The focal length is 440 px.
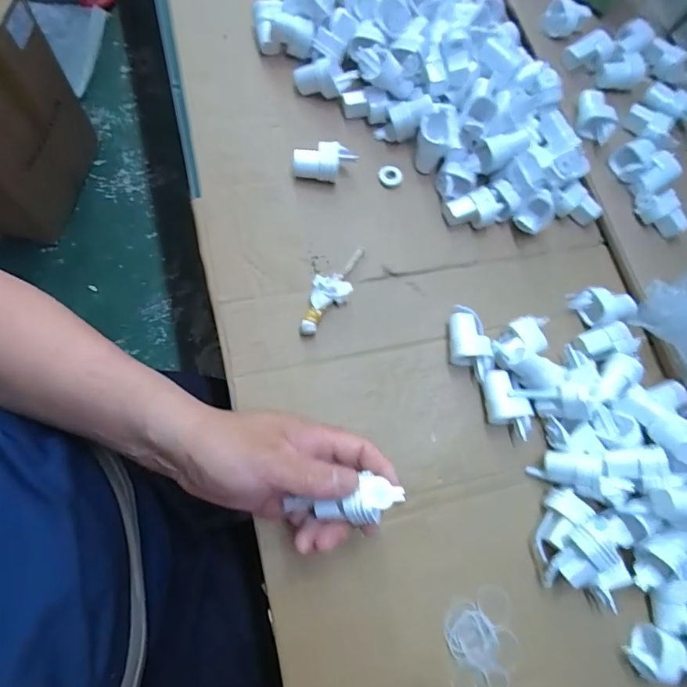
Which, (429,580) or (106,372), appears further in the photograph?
(429,580)

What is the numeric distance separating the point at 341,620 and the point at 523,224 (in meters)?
0.396

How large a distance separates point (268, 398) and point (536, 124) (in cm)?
40.5

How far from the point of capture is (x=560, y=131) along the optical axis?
1.522ft

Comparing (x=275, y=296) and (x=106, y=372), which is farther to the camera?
(x=275, y=296)

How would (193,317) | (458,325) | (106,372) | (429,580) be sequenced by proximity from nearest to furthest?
(106,372) < (429,580) < (458,325) < (193,317)

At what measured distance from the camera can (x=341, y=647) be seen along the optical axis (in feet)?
1.092

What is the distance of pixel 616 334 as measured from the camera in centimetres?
42.2

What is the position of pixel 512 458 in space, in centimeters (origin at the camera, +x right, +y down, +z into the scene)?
(15.4, 10.5, 40.0)

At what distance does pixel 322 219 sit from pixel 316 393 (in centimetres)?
17.3

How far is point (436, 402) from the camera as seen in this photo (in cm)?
40.5

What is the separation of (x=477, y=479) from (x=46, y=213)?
1142 mm

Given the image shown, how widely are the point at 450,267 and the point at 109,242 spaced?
1029 millimetres

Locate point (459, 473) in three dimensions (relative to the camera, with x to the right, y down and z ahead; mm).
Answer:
(103, 115, 391)

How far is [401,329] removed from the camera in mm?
419

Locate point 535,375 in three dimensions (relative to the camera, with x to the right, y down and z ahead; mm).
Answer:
(172, 28, 395)

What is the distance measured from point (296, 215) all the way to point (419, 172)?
0.469 feet

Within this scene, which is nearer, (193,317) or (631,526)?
(631,526)

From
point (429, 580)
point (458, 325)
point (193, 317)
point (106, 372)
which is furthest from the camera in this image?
point (193, 317)

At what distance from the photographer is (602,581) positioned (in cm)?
35.6

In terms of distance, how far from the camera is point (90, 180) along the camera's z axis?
118.0 cm

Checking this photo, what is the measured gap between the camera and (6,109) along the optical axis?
33.55 inches

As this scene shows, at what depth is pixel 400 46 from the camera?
1.417 ft
